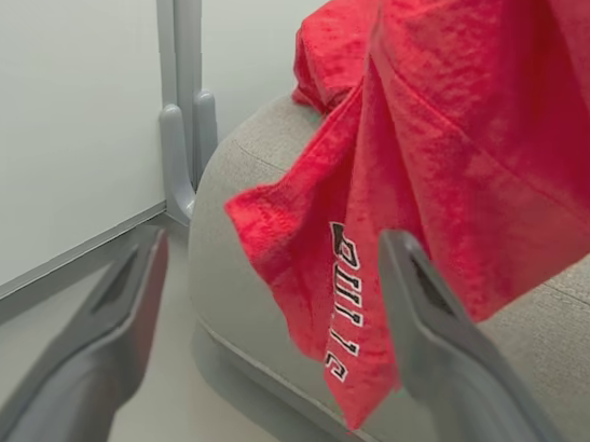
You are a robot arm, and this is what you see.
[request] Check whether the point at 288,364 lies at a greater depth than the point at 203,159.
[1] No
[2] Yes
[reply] 1
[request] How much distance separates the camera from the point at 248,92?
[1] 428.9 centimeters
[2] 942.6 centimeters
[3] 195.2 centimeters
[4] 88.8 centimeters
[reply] 4
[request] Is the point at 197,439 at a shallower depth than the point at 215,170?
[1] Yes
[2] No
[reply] 2
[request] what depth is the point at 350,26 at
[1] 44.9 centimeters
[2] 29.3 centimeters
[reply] 1
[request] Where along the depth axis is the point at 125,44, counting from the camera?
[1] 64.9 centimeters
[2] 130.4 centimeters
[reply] 1
